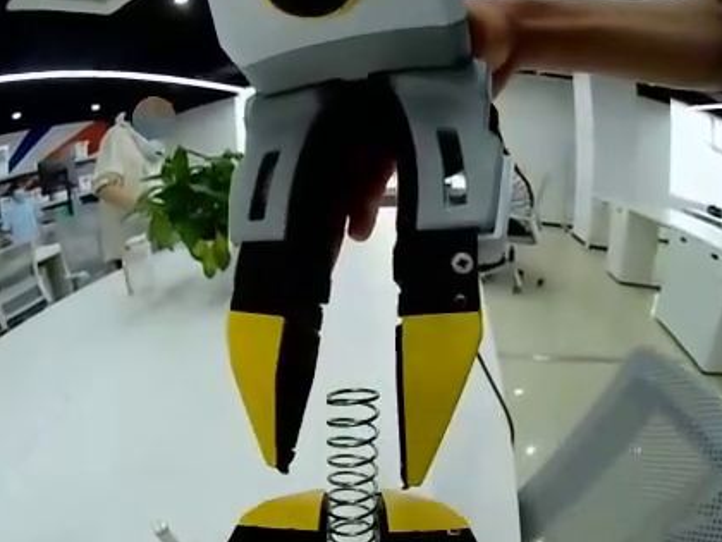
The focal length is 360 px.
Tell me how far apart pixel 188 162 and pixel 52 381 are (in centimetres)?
51.3

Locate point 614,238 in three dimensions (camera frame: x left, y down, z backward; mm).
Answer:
(-2471, -417, -2937)

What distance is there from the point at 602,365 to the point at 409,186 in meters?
2.169

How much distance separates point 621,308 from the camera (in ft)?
7.795

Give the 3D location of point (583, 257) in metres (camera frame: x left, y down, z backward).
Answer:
(-2.629, -0.252, -3.742)

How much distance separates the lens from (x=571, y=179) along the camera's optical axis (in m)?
4.717

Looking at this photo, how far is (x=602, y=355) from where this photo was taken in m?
1.795

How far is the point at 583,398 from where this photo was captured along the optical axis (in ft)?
4.782

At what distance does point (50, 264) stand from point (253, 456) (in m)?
3.109

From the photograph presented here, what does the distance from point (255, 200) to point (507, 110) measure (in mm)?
5727

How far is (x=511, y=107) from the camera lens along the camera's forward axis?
4.762 metres

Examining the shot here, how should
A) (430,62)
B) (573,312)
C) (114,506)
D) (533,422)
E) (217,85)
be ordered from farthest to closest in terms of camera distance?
(217,85) → (573,312) → (533,422) → (114,506) → (430,62)

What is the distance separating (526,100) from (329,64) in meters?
5.790

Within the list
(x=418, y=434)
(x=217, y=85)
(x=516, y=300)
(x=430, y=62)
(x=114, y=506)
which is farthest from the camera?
(x=217, y=85)

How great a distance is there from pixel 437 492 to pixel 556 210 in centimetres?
559.3

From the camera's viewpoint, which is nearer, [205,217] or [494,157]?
[494,157]

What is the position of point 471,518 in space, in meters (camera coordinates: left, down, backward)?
(-0.092, 0.196, -0.233)

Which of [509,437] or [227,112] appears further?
[227,112]

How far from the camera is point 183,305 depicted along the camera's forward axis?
72.4 cm

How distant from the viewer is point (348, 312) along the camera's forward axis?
63.6 centimetres

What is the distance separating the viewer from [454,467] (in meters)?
0.291

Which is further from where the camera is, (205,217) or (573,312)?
(573,312)

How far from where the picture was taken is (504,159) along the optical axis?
9.7 cm
